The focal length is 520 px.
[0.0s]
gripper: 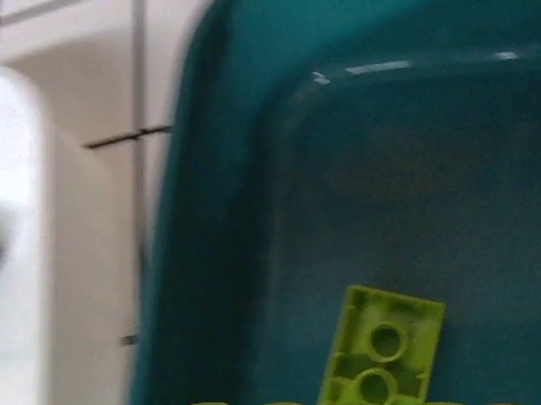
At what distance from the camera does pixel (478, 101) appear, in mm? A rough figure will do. About 205 mm
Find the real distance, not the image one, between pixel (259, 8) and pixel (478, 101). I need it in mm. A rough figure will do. About 92 mm
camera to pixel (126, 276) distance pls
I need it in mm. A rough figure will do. About 228 mm
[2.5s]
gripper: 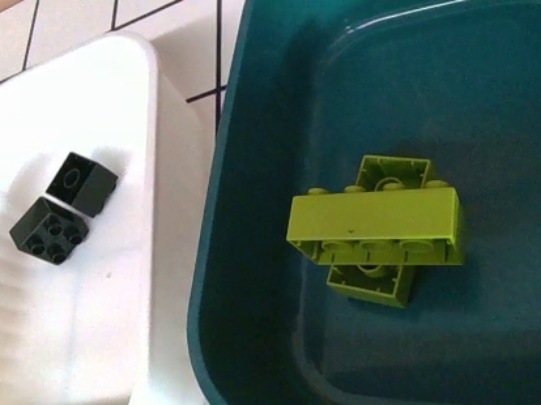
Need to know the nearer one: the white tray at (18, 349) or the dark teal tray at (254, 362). The dark teal tray
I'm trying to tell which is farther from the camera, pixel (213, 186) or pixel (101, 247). Pixel (101, 247)
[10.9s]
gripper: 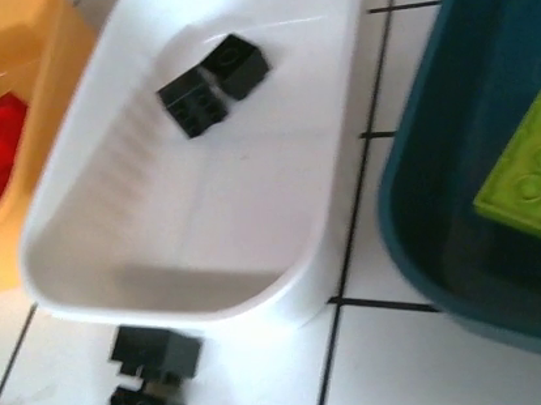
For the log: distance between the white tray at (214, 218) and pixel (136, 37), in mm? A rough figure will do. About 136 mm
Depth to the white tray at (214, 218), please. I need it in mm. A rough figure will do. About 305 mm
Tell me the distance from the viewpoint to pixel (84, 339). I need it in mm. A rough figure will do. About 300 mm
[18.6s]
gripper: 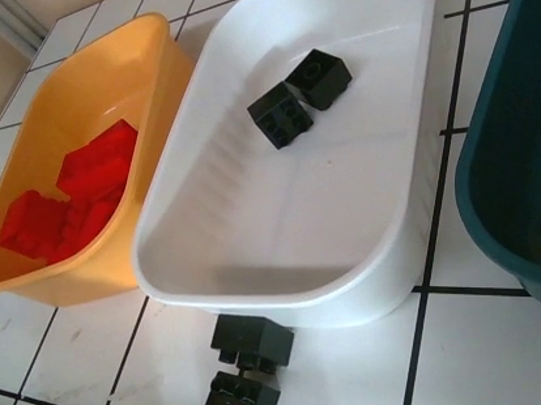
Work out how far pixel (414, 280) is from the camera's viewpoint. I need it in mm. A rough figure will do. About 254 mm
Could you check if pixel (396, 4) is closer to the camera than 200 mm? No
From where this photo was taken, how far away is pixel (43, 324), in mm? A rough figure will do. About 415 mm
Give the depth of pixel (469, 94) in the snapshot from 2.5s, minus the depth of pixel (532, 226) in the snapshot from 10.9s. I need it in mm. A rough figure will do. 55 mm
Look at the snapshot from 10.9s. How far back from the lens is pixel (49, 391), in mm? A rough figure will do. About 291 mm
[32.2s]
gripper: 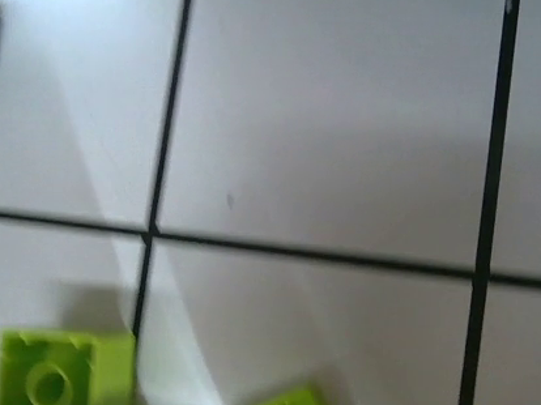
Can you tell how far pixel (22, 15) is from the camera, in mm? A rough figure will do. About 191 mm
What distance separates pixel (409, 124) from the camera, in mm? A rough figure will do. About 150 mm
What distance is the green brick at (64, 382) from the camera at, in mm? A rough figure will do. About 144 mm
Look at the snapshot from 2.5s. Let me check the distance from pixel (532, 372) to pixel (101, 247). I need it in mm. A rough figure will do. About 252 mm
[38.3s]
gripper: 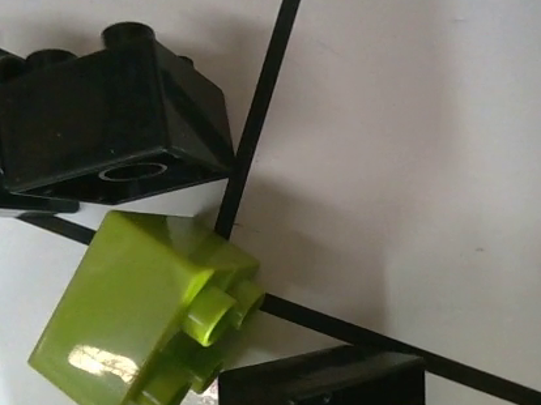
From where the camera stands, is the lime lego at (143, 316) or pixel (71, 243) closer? The lime lego at (143, 316)
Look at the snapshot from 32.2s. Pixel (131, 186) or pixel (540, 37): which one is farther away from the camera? Pixel (131, 186)
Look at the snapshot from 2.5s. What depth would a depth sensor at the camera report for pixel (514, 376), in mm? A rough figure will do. About 191 mm
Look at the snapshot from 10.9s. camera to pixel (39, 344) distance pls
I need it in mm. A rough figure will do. About 311 mm
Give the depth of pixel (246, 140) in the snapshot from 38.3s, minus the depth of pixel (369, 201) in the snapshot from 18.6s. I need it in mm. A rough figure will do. -190 mm
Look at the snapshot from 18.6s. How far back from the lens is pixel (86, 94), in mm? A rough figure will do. About 513 mm
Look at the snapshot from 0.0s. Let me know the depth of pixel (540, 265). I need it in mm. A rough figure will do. About 176 mm
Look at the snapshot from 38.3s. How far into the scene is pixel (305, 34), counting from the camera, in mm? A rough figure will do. About 110 mm
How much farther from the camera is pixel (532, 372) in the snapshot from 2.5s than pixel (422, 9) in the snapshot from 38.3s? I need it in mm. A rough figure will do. 85 mm
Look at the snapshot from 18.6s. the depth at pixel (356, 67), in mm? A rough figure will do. About 370 mm
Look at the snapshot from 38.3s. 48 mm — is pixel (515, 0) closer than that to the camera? No
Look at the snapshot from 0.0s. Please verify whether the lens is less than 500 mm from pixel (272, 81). Yes
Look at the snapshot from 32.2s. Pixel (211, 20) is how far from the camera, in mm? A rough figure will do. About 172 mm
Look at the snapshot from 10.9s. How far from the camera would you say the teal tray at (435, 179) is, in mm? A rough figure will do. About 241 mm
